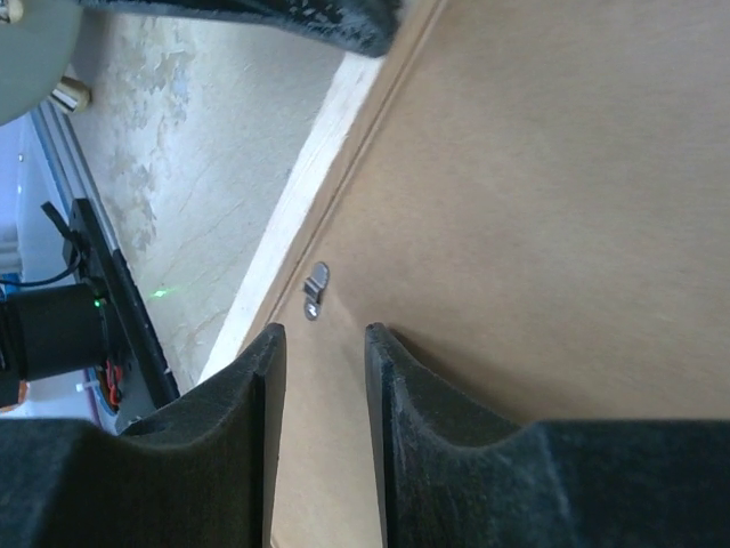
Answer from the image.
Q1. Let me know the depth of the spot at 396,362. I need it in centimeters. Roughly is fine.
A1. I'd say 11 cm.

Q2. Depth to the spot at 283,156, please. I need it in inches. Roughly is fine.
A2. Depth: 8 in.

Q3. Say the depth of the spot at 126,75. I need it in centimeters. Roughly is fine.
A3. I'd say 30 cm.

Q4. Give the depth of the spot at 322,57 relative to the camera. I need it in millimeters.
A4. 169 mm or so.

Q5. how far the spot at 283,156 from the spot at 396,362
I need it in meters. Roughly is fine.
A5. I get 0.11 m.

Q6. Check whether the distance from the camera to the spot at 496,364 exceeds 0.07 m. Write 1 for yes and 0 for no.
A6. 1

